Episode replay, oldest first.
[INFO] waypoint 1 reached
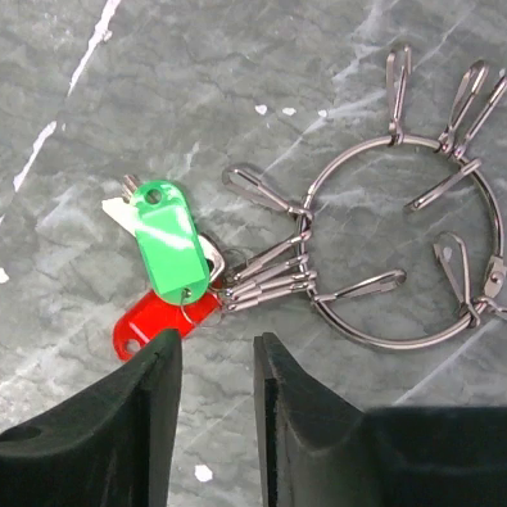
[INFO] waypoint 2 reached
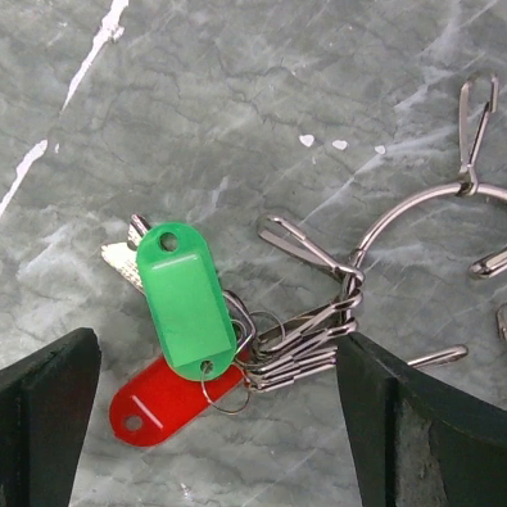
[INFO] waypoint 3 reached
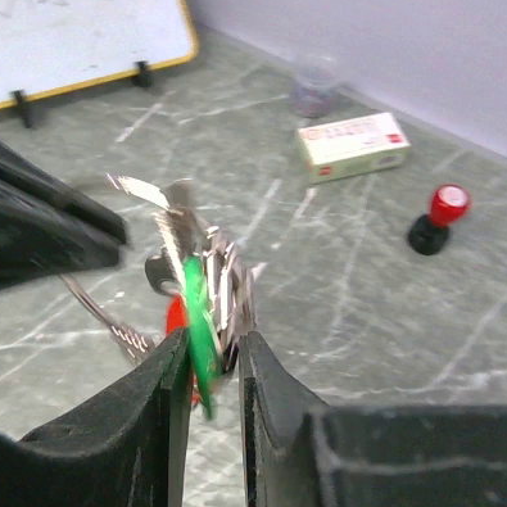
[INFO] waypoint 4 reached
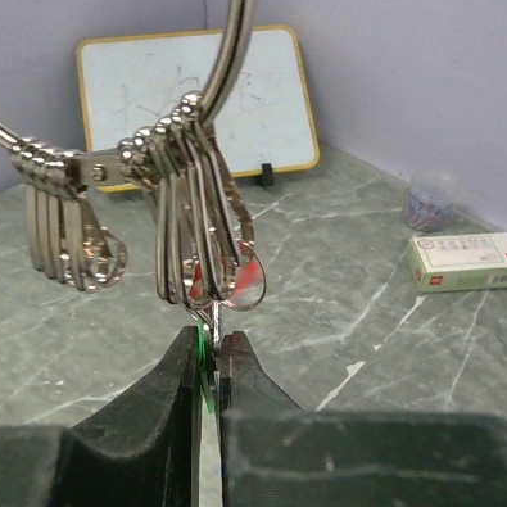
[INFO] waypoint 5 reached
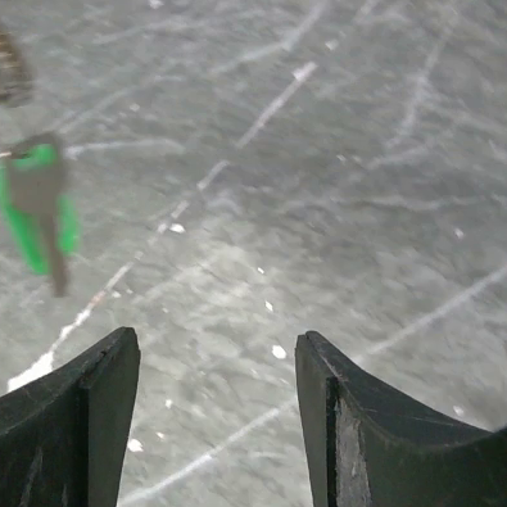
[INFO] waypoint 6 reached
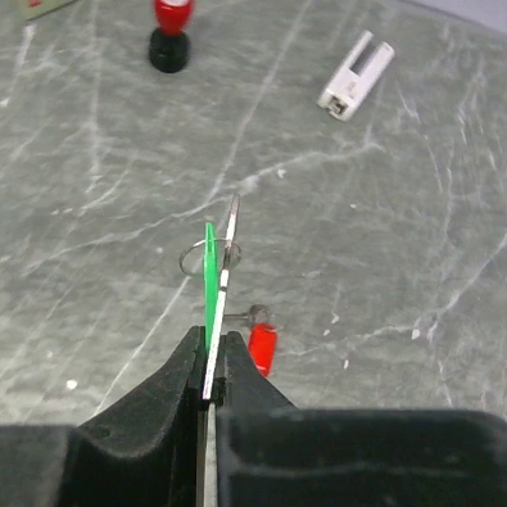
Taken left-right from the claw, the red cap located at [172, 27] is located 0.055 metres to the left.
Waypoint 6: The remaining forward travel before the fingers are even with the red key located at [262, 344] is 0.143 metres.
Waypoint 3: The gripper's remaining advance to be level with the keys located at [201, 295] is 0.008 metres.
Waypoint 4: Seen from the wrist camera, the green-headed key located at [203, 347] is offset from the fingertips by 0.005 metres to the left.
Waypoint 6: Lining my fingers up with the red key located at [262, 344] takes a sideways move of 0.024 metres to the right.
